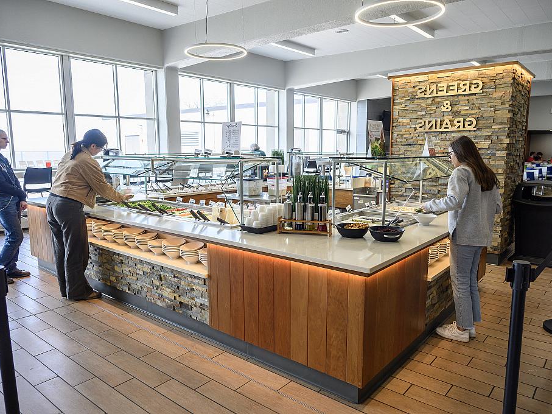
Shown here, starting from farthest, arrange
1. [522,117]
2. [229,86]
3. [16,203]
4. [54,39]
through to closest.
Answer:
[229,86]
[54,39]
[522,117]
[16,203]

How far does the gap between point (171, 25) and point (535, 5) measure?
6751 millimetres

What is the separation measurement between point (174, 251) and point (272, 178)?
1382 millimetres

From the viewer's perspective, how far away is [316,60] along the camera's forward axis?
11.6 meters

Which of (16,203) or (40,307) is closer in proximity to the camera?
(40,307)

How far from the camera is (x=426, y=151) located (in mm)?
4597

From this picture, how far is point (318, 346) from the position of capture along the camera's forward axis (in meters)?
2.57

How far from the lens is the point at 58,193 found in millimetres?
3854

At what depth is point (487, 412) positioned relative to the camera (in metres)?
2.39

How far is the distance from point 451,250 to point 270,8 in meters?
5.41

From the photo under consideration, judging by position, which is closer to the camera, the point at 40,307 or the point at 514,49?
the point at 40,307

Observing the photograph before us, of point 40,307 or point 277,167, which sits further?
point 40,307

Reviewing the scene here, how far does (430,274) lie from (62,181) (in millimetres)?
3372

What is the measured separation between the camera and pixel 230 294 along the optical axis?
3.00 metres

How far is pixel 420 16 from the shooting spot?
8.00 m

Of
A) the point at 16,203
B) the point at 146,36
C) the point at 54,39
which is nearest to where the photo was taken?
the point at 16,203

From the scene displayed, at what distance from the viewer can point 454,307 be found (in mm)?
3906

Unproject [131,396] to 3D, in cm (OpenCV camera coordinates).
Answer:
(-89, 117, 254)

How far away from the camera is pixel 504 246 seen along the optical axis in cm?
569

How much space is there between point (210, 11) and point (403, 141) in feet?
14.1

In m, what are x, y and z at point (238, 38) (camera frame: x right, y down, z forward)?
(-0.68, -3.04, 7.43)

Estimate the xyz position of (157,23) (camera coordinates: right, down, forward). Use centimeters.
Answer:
(-245, -379, 851)

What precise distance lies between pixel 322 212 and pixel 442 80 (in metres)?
3.72
